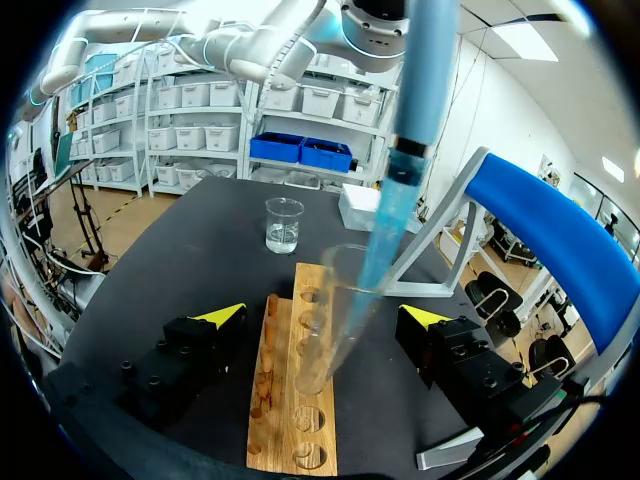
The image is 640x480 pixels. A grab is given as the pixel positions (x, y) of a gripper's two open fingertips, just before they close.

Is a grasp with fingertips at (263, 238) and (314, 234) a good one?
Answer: No

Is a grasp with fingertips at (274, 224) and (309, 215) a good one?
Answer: No

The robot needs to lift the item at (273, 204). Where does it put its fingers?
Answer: [[258, 218], [307, 224]]

